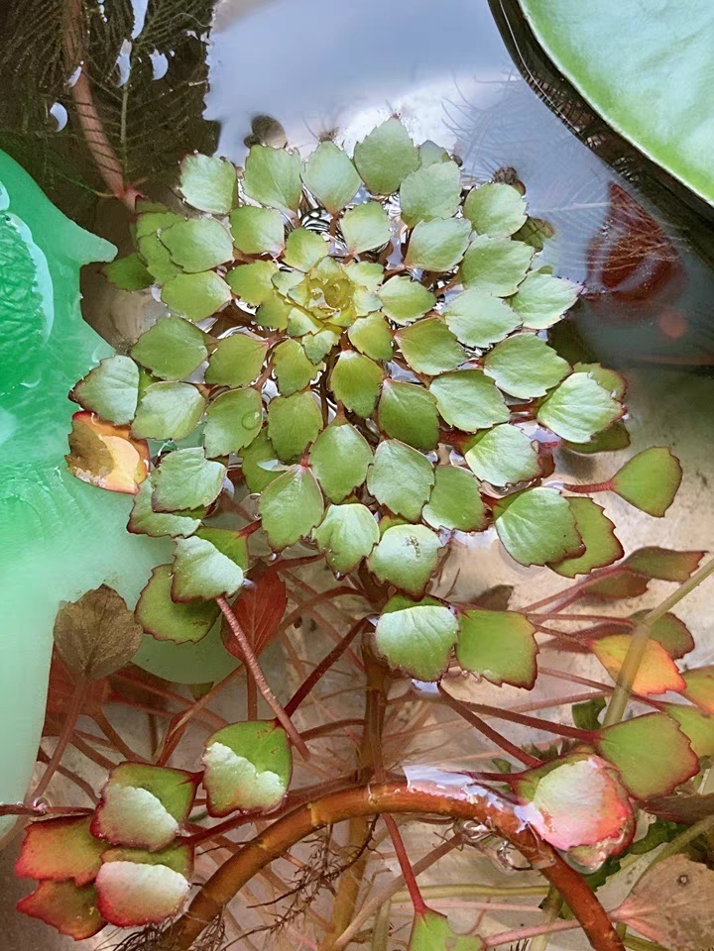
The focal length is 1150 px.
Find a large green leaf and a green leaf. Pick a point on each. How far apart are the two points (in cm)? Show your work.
Large green leaf: at (416, 636), depth: about 23.7 cm
Green leaf: at (649, 754), depth: about 23.4 cm
Gap across the image: about 5.3 cm
Depth gap = 23.7 - 23.4 = 0.3 cm
Straight-line distance = sqrt(gap across the image^2 + depth gap^2) = sqrt(5.3^2 + 0.3^2) = 5.3 cm
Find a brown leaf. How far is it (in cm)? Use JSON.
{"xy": [96, 634], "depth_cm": 24.5}
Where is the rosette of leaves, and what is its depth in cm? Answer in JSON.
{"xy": [355, 389], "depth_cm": 24.5}
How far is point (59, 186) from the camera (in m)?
0.29
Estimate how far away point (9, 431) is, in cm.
26.7
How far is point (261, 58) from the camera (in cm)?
29.6
